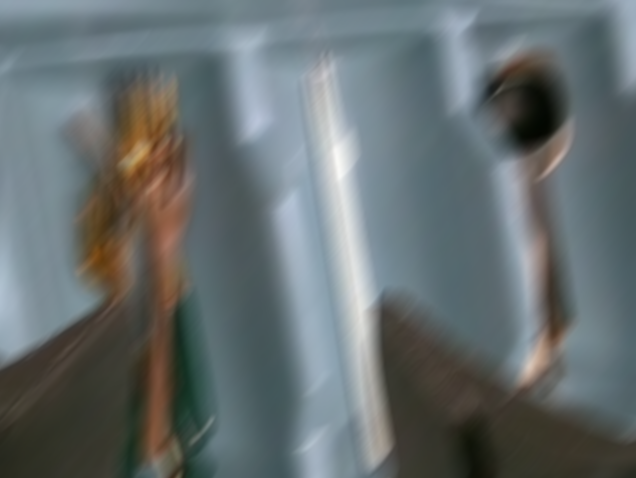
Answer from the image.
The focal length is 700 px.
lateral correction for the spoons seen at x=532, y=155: right
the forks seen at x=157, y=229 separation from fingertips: 21.1 centimeters
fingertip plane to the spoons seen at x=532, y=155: 20.4 centimeters
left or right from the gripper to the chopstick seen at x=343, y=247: right
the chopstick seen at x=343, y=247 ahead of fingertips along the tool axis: 16.2 centimeters
